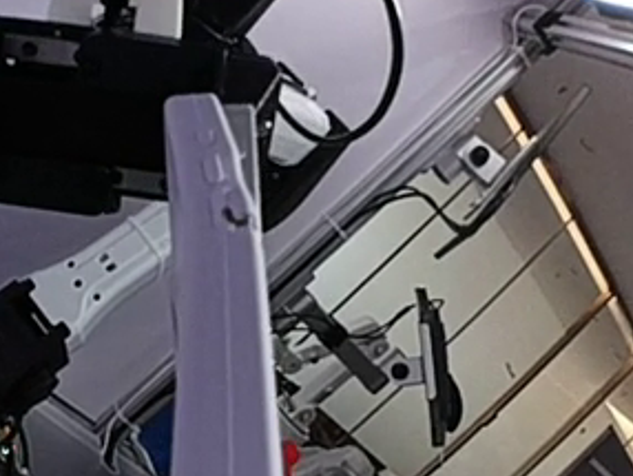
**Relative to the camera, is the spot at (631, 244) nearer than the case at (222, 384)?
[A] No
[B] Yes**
[A]

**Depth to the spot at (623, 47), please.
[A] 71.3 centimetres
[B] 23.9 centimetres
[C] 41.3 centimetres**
[A]

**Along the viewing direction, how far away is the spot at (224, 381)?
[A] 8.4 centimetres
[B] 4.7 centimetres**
[A]

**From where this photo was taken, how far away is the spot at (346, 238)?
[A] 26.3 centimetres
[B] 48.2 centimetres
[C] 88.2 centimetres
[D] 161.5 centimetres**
[C]

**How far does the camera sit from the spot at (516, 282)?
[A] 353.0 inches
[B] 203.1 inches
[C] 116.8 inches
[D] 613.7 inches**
[B]

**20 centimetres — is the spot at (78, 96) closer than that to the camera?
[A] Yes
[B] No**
[B]

